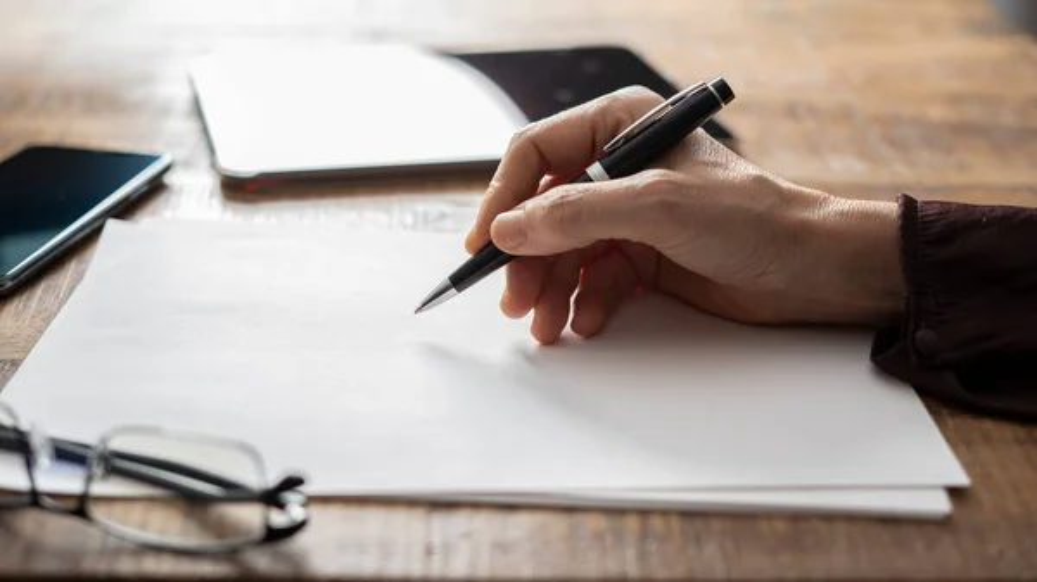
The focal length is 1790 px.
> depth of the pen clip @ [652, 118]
Close to 0.610 meters.
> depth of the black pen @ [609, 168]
Close to 0.607 meters.
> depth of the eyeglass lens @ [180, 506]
Close to 0.519 meters.
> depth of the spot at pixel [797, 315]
Close to 0.604 meters.
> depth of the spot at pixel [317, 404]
Close to 0.557 meters.
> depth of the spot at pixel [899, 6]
Close to 0.910 meters.
